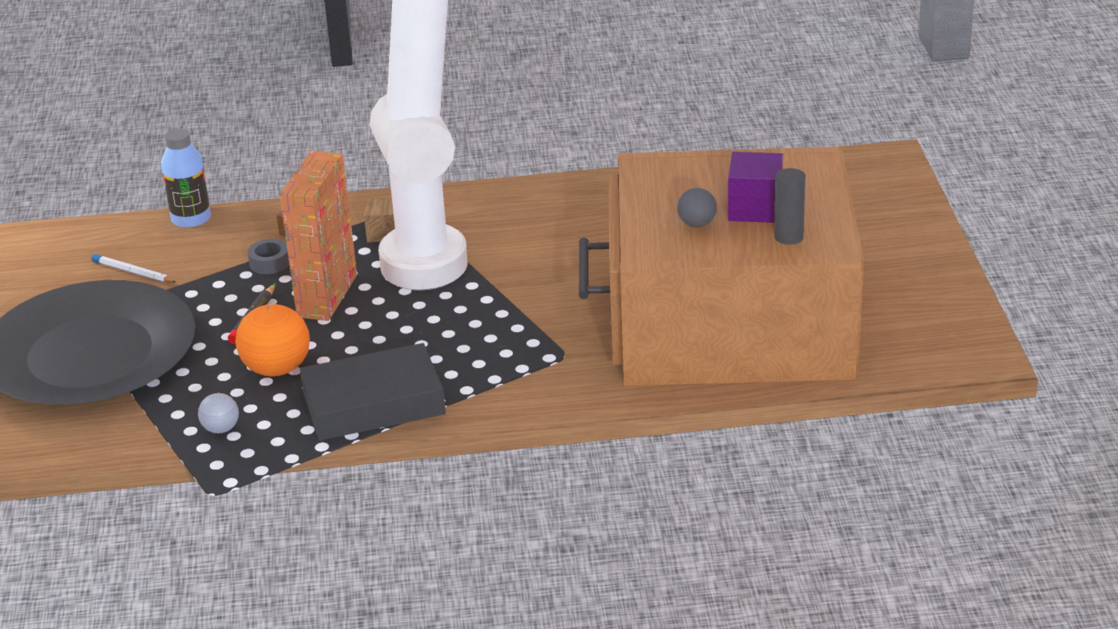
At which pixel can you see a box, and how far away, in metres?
[372, 391], 2.218 metres

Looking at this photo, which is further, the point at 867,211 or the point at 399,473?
the point at 399,473

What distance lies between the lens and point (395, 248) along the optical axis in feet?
8.03

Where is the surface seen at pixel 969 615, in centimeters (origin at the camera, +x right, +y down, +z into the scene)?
(59.3, 43.4, 299.6)

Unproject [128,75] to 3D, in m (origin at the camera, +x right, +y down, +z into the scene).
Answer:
(-0.931, -0.517, 4.484)

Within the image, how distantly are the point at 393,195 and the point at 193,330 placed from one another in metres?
0.28

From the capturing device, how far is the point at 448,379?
2.29 metres

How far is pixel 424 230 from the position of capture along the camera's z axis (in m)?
2.41

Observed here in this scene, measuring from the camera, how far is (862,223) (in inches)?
99.24

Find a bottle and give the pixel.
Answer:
(184, 180)

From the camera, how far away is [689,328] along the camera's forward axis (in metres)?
2.23

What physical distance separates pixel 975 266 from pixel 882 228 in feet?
0.43

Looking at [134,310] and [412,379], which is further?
[134,310]

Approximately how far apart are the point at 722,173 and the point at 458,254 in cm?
33.0

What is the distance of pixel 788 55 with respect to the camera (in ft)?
14.53

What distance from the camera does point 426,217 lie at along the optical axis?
2.40 metres

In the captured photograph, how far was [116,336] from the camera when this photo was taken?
93.59 inches

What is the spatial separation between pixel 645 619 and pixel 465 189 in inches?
29.86

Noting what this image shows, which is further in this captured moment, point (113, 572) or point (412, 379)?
point (113, 572)
